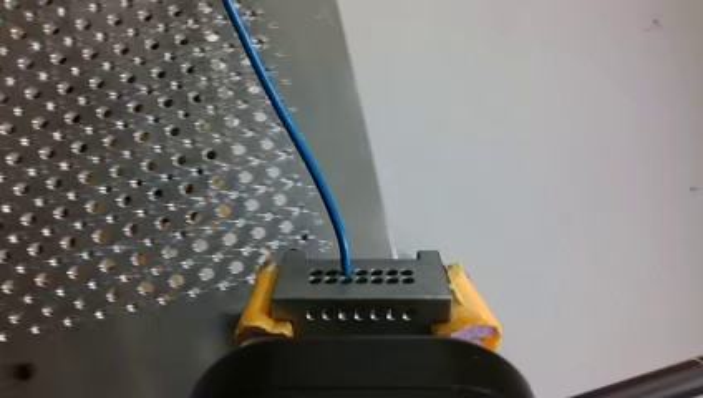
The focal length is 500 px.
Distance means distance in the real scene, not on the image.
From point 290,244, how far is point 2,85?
0.700 feet

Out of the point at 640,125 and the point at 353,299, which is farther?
the point at 640,125

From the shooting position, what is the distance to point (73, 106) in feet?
1.09

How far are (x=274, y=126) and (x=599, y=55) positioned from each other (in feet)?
0.92

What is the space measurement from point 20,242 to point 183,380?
138 millimetres

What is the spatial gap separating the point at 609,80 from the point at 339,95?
236mm

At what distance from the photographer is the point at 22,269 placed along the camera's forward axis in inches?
12.82

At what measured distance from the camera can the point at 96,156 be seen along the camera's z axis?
1.093 feet

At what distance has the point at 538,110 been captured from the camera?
0.41 m

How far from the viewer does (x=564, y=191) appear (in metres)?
0.42

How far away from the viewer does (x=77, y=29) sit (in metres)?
0.33

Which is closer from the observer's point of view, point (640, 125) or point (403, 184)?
point (403, 184)

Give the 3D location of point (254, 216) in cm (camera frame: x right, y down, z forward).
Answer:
(-6.9, 0.2, 34.8)

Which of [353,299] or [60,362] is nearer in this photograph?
[353,299]

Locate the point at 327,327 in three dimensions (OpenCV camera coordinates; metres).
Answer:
(-0.006, 0.028, 0.120)

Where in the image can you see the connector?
(362, 287)

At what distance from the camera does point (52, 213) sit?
0.33 meters

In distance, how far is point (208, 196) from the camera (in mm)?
344
